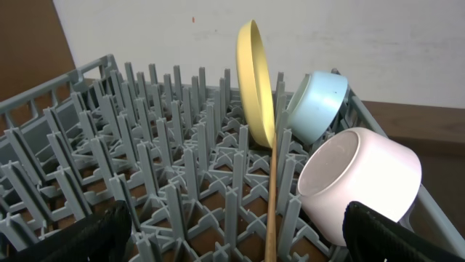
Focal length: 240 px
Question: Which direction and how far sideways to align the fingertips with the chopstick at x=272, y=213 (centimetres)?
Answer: 4.1 centimetres right

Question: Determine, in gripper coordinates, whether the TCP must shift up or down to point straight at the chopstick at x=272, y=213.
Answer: down

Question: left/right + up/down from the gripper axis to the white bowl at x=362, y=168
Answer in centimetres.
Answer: 10.7 centimetres right, 4.1 centimetres down

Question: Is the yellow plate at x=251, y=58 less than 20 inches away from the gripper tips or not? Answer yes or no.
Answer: yes

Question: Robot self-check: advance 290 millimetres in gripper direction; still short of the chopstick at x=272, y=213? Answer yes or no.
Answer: no

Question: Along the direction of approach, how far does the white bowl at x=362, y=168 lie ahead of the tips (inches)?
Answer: 3.6 inches

